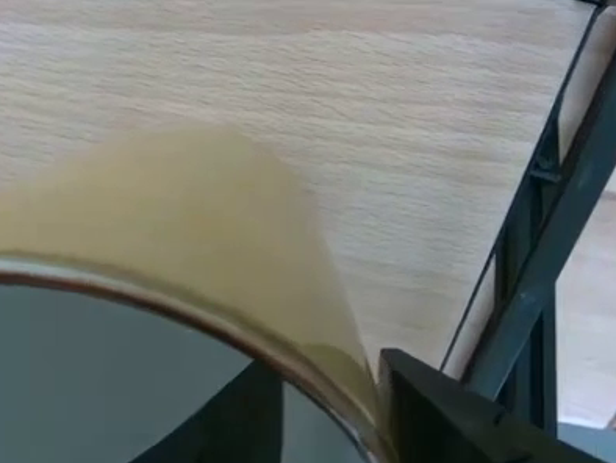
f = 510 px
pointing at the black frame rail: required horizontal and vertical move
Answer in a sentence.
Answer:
The offset is 6.2 cm to the right and 1.7 cm up.
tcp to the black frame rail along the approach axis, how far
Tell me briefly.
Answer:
3.9 cm from the fingertips.
